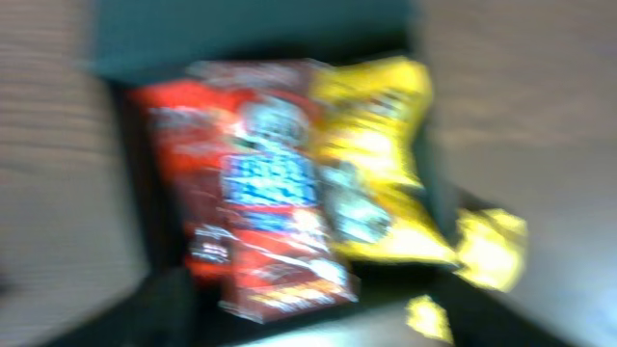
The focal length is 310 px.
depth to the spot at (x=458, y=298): 76 mm.
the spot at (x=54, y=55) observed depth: 241 mm.
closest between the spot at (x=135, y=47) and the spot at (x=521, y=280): The spot at (x=135, y=47).
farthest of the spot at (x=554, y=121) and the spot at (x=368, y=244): The spot at (x=554, y=121).
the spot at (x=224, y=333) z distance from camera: 198 mm.
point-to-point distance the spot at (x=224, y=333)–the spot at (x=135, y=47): 183 mm.
